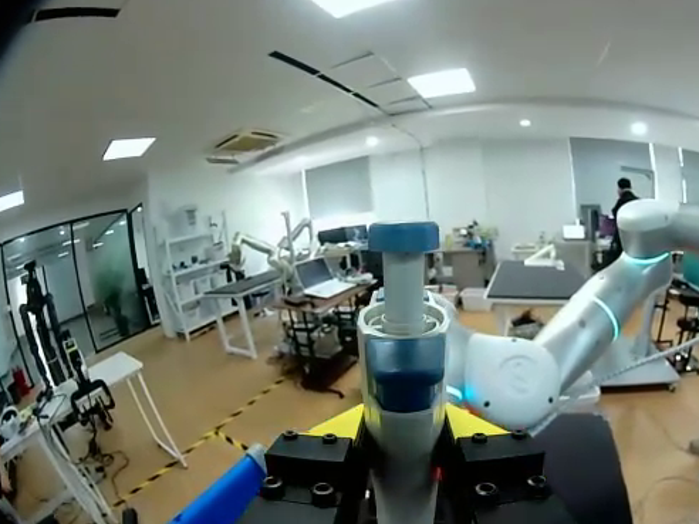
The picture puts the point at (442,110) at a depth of 3.29 metres.
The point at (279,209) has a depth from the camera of 6.20 metres.
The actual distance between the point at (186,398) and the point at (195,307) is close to 2.14 metres.
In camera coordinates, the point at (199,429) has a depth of 1.85 metres.
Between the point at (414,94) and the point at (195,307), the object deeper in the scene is the point at (195,307).
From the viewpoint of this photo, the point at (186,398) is 2.32 metres away.
